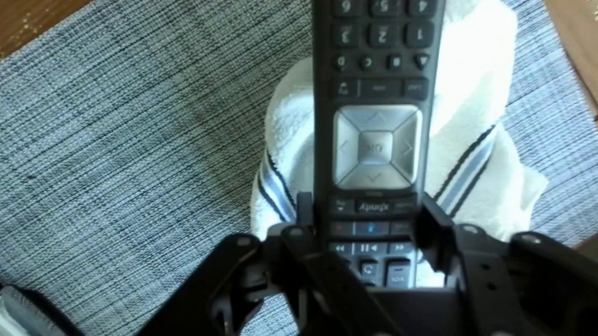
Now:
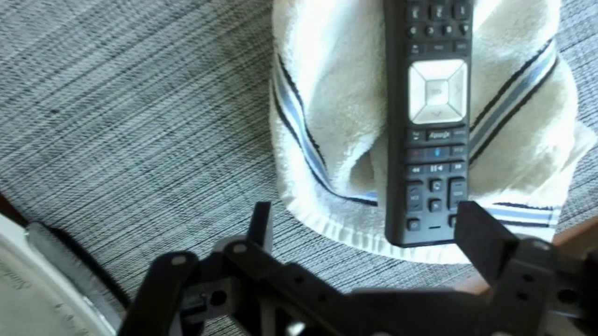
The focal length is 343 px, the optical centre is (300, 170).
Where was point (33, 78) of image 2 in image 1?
[11, 147]
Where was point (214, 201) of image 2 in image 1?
[188, 256]
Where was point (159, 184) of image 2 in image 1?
[133, 241]
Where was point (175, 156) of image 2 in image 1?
[149, 214]
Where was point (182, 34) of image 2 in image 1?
[155, 101]
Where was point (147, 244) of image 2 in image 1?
[121, 302]
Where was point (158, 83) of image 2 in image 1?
[132, 146]
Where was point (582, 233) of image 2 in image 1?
hidden
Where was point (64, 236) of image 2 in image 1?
[37, 297]
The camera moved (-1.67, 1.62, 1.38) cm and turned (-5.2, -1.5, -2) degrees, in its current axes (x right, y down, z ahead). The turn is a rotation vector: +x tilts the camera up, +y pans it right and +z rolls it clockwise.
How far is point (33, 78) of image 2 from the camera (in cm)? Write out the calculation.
In image 1: (11, 147)
Lens distortion: small
Corrected for the turn = (11, 147) rotated by (5.2, 1.5, 2) degrees = (24, 106)
Parallax in y = 106 − 78 = 28 px
Pixels from centre = 106 − 170 = -64 px
Depth = (focal length × move down − pixels from centre × move ahead) / parallax = (343 × 1.62 − (-64) × 1.38) / 28 = (555.66 − (-88.32)) / 28 = 643.98 / 28 = 23.0 cm
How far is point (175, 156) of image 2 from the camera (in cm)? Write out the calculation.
In image 1: (149, 214)
Lens distortion: small
Corrected for the turn = (149, 214) rotated by (5.2, 1.5, 2) degrees = (160, 177)
Parallax in y = 177 − 156 = 21 px
Pixels from centre = 177 − 170 = 7 px
Depth = (focal length × move down − pixels from centre × move ahead) / parallax = (343 × 1.62 − 7 × 1.38) / 21 = (555.66 − 9.66) / 21 = 546 / 21 = 26.0 cm
